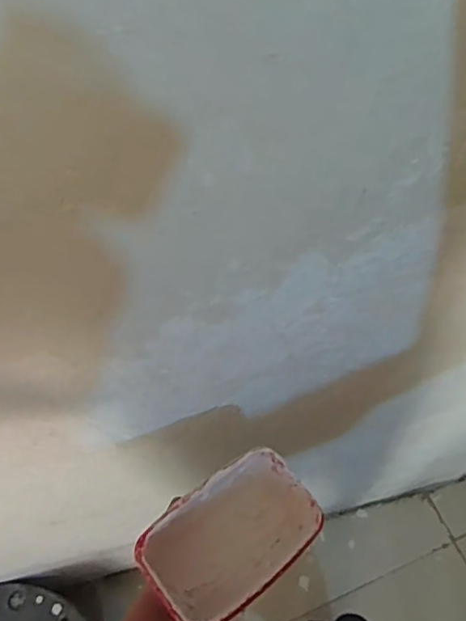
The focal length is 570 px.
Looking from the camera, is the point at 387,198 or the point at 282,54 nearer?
the point at 282,54

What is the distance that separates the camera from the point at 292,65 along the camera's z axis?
28.0 centimetres

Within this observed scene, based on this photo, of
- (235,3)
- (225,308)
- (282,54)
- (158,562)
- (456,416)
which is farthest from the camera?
(456,416)

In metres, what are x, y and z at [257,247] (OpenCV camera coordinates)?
(0.017, -0.044, 0.401)

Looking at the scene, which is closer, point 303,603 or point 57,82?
point 57,82

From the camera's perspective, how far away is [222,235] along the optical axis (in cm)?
37.8

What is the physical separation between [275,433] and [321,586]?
0.856 metres

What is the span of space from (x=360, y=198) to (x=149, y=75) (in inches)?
6.72

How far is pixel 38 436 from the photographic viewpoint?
0.600 metres

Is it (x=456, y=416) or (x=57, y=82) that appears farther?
(x=456, y=416)

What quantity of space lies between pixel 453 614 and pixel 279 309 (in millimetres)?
1260

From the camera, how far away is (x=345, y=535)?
59.45 inches

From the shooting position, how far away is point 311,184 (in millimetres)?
356

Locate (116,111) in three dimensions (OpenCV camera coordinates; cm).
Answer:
(-5.6, -9.7, 28.3)

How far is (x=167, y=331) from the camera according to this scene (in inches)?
18.38

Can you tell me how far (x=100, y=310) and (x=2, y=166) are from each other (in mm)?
147

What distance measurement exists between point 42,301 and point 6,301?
0.023m

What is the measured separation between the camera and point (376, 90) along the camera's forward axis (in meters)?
0.302

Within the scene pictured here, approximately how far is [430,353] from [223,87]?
1.644 feet

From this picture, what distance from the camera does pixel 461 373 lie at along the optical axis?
0.775 m

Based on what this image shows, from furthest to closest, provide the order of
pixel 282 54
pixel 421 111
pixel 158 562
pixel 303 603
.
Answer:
pixel 303 603 > pixel 158 562 > pixel 421 111 > pixel 282 54

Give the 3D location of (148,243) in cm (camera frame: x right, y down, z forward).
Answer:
(-5.5, -4.3, 37.1)

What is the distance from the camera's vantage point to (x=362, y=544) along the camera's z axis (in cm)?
149.6
